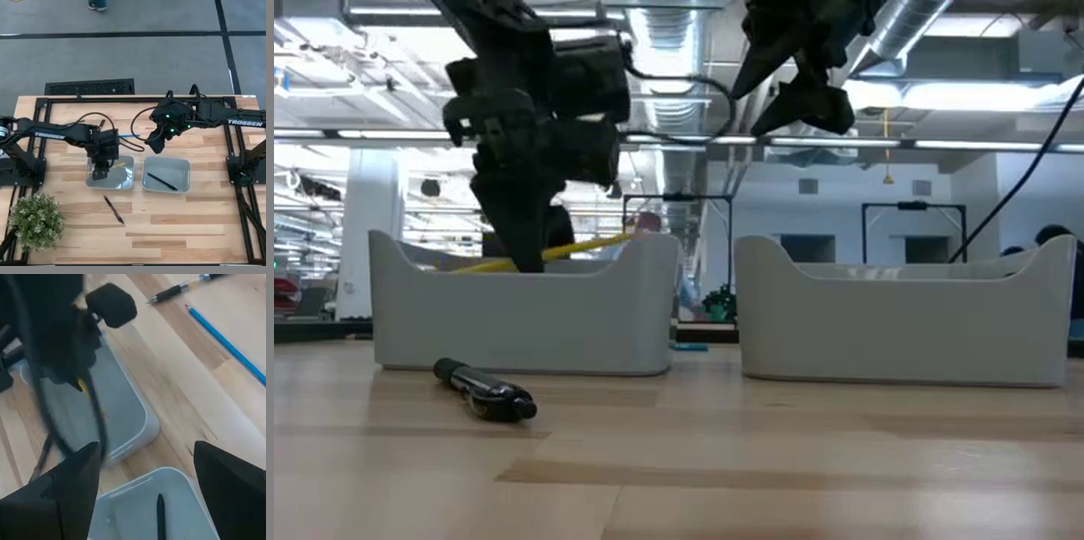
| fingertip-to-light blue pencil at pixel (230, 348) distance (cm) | 26 |
